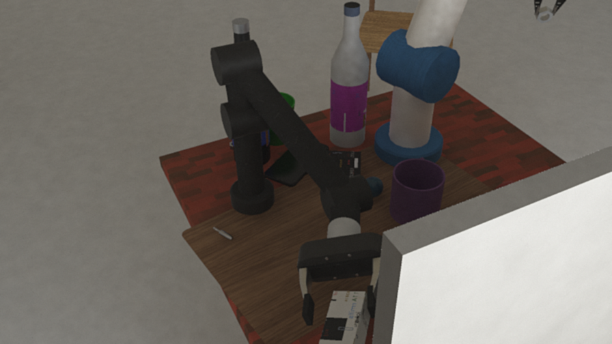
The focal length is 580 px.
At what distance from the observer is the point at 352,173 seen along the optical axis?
3.703ft

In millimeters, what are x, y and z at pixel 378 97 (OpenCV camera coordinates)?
(173, -178, 1399)

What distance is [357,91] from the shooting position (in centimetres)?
115.9

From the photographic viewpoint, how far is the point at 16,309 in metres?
2.070

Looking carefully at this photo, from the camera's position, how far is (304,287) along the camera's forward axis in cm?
83.3

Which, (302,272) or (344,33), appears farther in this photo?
(344,33)

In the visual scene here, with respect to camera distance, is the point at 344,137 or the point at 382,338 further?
the point at 344,137

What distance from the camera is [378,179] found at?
109.7 cm

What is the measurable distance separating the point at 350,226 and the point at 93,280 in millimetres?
1576

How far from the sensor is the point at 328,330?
755 millimetres

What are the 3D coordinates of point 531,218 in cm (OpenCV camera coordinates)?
(13.7, 2.8, 35.6)

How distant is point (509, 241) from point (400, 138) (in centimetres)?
82.3

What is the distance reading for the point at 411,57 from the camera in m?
1.058

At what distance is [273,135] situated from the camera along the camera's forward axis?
4.030 feet

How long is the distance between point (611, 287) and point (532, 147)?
2.628 feet

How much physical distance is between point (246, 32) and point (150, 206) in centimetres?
160.8

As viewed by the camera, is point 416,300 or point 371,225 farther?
point 371,225
